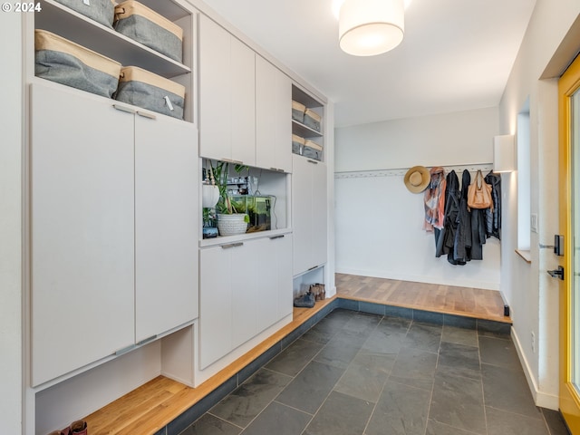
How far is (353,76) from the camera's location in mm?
2992

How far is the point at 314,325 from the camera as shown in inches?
123

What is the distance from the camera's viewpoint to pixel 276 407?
1.85 meters

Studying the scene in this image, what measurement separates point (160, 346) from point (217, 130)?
1.50 meters

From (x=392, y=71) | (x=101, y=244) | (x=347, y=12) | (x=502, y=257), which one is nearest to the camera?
(x=101, y=244)

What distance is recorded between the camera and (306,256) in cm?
313

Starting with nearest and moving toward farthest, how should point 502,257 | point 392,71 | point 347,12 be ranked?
1. point 347,12
2. point 392,71
3. point 502,257

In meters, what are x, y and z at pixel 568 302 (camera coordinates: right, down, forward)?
(1.50, 0.46, 1.63)

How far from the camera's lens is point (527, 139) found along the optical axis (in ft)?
8.22

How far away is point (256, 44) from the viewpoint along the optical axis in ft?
7.81

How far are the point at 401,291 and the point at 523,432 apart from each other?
2266 mm

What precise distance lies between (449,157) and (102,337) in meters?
4.35

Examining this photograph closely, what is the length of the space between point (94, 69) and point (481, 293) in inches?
174

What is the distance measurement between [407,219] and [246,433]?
3.62 meters

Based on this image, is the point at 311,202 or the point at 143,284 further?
the point at 311,202

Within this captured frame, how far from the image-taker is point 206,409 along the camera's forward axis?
5.97 feet

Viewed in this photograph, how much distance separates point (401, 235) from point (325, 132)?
6.58ft

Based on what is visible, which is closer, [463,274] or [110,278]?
[110,278]

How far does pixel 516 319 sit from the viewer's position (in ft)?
8.79

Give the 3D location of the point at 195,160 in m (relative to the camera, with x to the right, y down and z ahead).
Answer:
(-0.58, -0.35, 1.86)

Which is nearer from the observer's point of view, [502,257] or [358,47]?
[358,47]

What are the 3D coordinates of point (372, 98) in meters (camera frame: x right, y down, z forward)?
(0.98, -1.43, 3.62)

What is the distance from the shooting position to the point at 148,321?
1602mm
